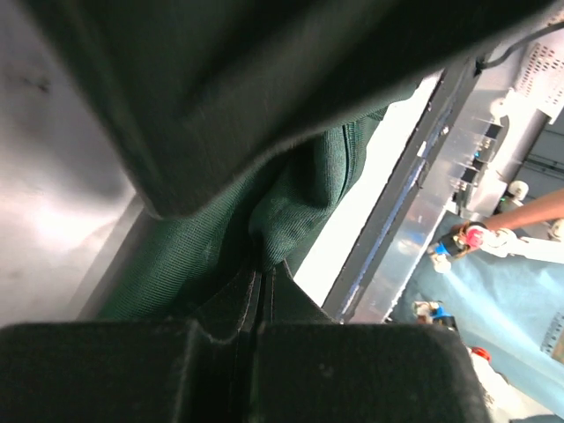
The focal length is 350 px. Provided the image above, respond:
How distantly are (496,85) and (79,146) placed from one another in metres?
0.68

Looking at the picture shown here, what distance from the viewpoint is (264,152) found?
2.72 inches

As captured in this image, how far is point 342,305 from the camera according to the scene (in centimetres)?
35.7

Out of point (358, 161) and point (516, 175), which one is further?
point (516, 175)

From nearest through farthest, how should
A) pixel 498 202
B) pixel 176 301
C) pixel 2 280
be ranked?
pixel 2 280
pixel 176 301
pixel 498 202

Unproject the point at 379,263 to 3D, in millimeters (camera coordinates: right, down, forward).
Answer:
(116, 59, 420)

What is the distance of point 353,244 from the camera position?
1.015 ft

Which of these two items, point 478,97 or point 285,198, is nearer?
point 285,198

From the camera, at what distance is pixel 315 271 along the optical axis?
0.795 feet

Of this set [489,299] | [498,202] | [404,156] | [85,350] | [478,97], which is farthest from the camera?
[498,202]

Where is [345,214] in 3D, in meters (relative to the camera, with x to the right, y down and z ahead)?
(0.042, -0.001, 0.240)

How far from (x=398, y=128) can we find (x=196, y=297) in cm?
19.8

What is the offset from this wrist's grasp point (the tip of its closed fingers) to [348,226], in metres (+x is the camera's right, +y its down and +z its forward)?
(0.055, -0.011, 0.111)

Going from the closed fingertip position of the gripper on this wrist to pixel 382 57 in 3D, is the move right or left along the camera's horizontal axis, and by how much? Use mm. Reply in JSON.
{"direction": "right", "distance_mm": 21}

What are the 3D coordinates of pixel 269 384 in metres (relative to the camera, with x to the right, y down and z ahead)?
(-0.001, 0.015, 0.030)

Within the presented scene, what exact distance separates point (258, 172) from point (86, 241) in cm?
5.6

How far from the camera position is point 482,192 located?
0.95 m

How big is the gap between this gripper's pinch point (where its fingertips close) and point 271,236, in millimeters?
29

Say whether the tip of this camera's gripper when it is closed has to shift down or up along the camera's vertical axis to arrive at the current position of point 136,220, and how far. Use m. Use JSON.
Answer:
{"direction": "up", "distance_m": 0.017}

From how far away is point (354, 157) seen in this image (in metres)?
0.13

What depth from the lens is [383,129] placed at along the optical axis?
9.04 inches

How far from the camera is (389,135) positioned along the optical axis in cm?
24.5

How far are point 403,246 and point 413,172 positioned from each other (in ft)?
0.59

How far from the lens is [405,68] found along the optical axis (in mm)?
51

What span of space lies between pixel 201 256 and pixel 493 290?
39.14 inches

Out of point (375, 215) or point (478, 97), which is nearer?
point (375, 215)

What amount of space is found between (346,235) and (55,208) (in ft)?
0.71
